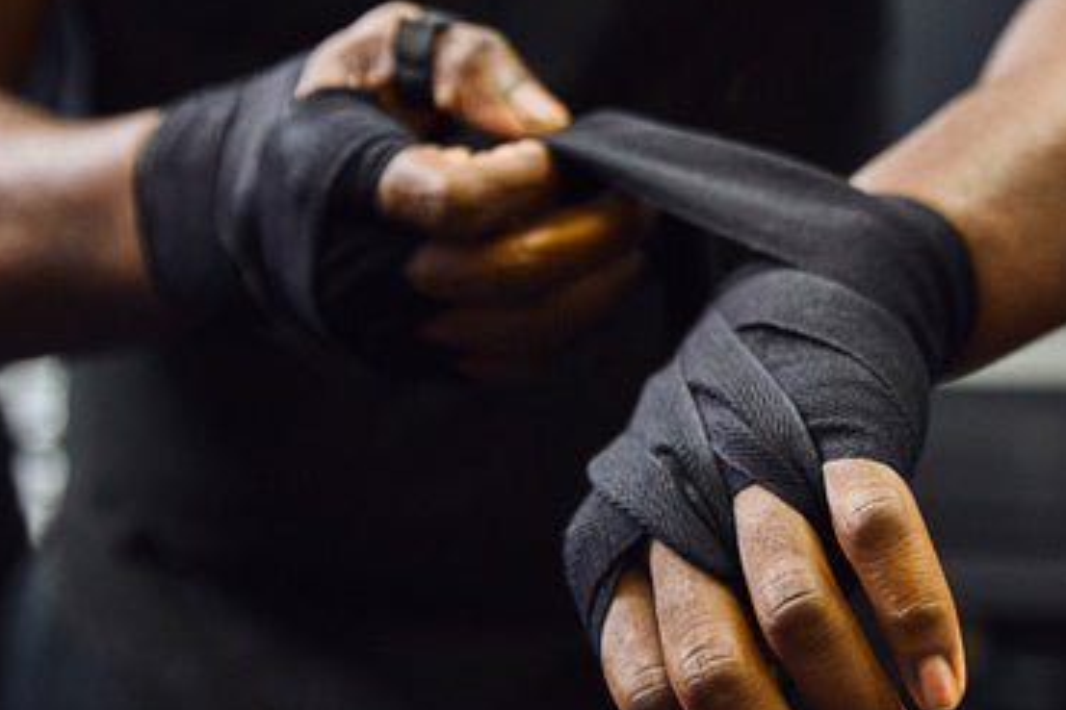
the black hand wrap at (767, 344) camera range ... 59.4 cm
